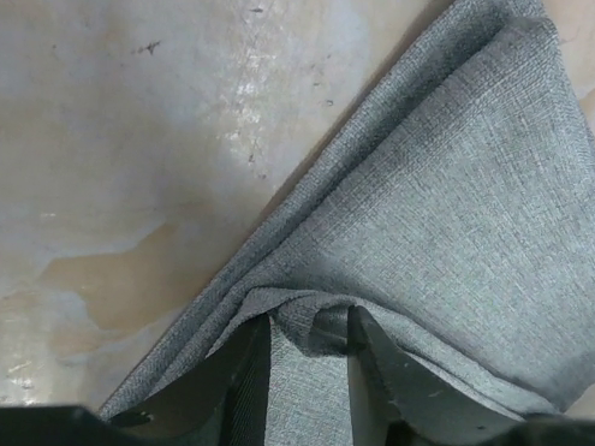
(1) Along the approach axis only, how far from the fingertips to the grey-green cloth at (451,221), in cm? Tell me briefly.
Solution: That'd be 3 centimeters.
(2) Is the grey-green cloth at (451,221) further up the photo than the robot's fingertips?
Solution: Yes.
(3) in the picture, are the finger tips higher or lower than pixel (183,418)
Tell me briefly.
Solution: In the picture, the finger tips appear higher than pixel (183,418).
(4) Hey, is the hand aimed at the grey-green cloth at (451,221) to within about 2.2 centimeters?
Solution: no
